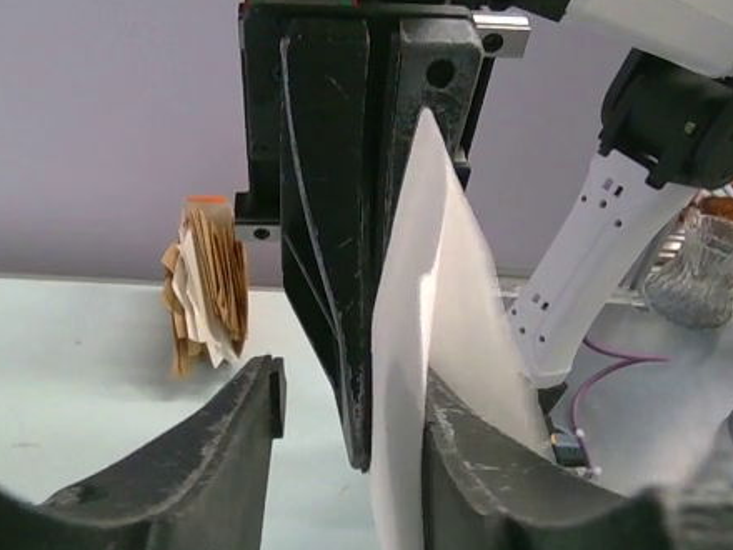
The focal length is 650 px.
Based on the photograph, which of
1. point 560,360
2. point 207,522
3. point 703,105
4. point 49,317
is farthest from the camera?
point 49,317

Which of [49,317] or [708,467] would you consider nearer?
[708,467]

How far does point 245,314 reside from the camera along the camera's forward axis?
686mm

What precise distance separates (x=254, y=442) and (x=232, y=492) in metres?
0.02

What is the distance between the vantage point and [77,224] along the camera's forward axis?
0.83m

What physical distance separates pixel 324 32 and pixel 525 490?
0.420 ft

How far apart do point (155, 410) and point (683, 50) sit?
0.56 m

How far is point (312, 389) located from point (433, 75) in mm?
570

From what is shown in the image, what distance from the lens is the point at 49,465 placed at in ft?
1.96

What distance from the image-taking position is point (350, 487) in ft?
2.02

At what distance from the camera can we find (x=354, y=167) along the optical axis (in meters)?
0.18

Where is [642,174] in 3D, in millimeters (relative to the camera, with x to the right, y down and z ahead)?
(189, -69, 455)

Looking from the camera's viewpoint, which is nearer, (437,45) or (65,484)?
(437,45)

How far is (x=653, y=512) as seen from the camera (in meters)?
0.04

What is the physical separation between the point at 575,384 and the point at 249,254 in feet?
1.43

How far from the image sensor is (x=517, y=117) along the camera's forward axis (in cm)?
77.0

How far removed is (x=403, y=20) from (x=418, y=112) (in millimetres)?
23

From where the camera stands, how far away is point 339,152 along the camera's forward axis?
17.9cm

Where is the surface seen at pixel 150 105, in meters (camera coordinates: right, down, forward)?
(-0.245, -0.192, 0.734)

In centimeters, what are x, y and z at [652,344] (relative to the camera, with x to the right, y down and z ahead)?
(35.8, 8.7, 82.4)

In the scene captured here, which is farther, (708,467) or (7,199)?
(7,199)

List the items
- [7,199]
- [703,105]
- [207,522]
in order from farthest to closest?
1. [7,199]
2. [703,105]
3. [207,522]

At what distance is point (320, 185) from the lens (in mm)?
182
